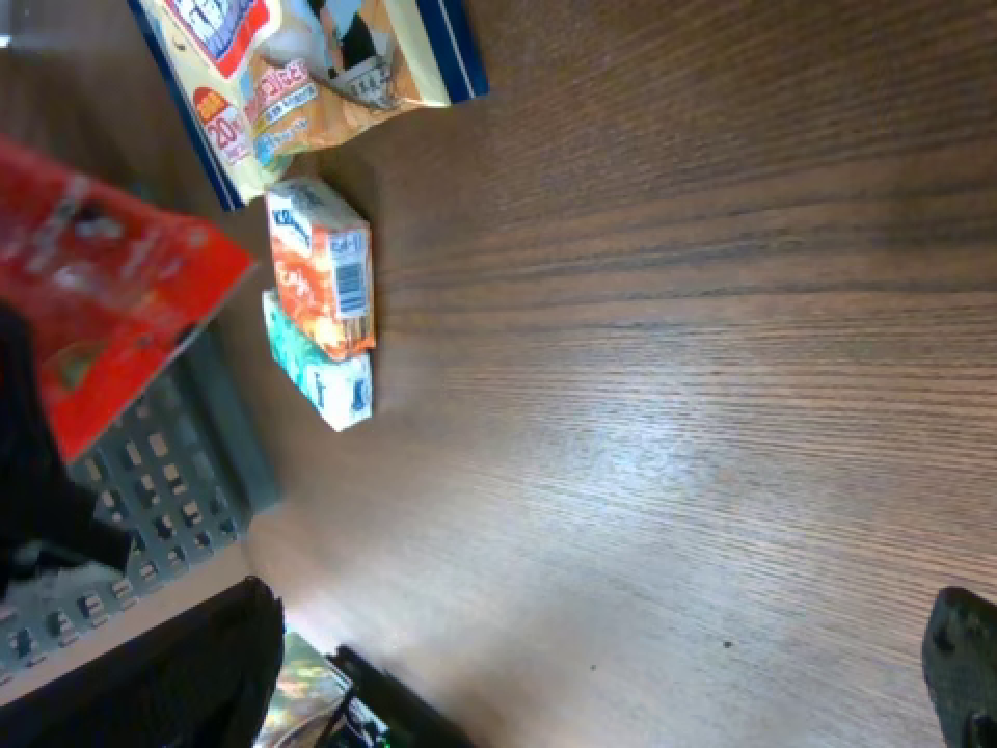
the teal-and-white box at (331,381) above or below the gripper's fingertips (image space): above
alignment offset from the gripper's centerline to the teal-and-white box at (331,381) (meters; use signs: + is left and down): [0.142, 0.079]
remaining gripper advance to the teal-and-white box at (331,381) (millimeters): 246
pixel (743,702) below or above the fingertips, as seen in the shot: below
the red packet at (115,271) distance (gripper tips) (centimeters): 27.3
